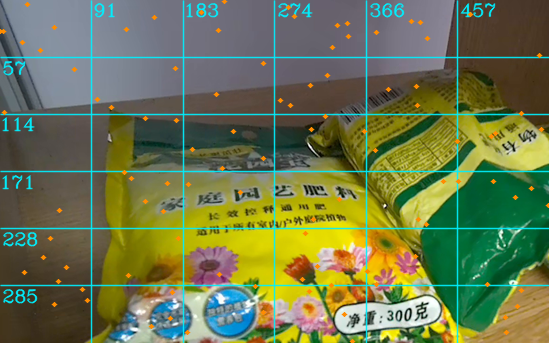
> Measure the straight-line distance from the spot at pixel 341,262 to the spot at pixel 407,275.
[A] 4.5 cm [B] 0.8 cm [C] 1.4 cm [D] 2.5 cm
[D] 2.5 cm
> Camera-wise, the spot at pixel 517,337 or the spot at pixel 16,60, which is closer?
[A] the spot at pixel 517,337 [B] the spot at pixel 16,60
[A] the spot at pixel 517,337
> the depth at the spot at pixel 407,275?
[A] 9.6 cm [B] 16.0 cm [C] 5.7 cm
[B] 16.0 cm
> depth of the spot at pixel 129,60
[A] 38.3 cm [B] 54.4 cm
[B] 54.4 cm
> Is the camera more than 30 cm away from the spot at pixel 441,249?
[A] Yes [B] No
[B] No
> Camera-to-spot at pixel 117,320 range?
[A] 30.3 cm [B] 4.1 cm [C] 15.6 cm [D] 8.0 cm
[C] 15.6 cm
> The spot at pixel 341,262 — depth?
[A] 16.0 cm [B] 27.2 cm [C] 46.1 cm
[A] 16.0 cm
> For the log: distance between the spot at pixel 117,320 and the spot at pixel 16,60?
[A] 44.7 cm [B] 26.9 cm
[A] 44.7 cm
